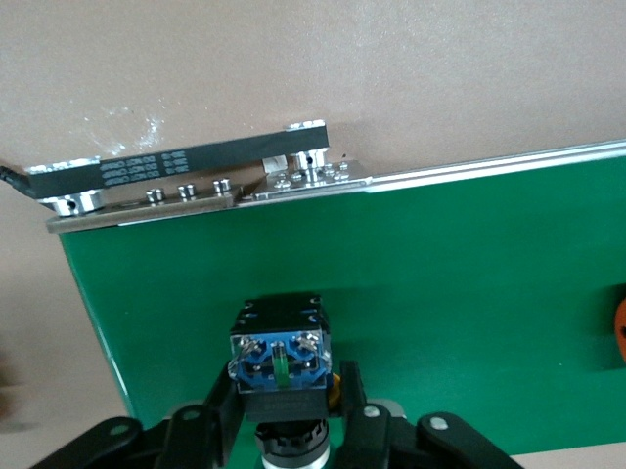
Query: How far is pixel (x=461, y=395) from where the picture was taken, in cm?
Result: 17.9
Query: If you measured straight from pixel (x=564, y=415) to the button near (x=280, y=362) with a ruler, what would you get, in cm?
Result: 15.2
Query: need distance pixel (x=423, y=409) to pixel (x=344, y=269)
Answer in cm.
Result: 8.3
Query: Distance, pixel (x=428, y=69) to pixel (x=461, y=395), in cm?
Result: 16.6
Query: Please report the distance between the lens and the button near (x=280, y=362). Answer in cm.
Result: 13.1
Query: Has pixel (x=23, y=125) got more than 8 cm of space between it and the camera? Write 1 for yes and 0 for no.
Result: 1
